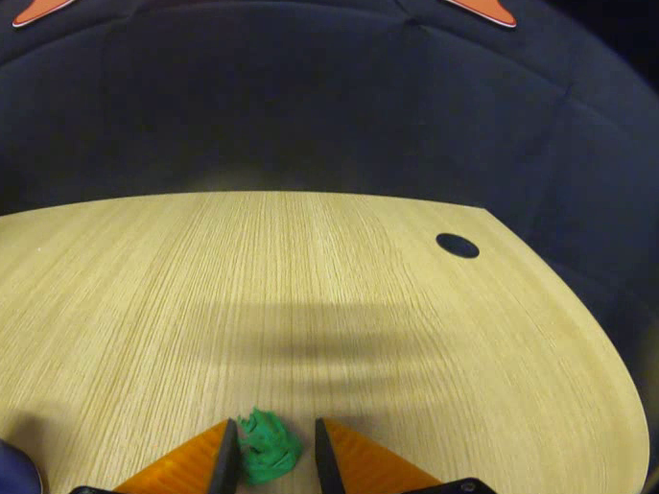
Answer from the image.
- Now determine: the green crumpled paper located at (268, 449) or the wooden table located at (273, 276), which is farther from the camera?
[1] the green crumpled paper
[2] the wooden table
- 2
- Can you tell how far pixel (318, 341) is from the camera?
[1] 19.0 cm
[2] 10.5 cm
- 1
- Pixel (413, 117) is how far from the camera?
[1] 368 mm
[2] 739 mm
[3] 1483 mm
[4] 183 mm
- 1
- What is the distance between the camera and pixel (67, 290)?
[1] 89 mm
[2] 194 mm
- 2
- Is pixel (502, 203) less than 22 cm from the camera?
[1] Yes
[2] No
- 2
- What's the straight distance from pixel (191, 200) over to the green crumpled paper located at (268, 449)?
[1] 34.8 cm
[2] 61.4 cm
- 1
